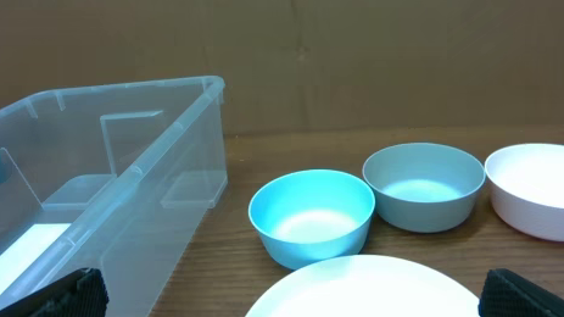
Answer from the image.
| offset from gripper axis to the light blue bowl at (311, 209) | Right 0.02 m, then down 0.17 m. |
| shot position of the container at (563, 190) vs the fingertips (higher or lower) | Higher. |
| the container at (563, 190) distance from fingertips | 0.42 m. |
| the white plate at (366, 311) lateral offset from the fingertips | Right 0.06 m. |
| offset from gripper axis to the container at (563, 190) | Right 0.28 m, then down 0.14 m. |
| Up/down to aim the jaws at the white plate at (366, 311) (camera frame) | Down. |
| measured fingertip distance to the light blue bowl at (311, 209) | 0.34 m. |
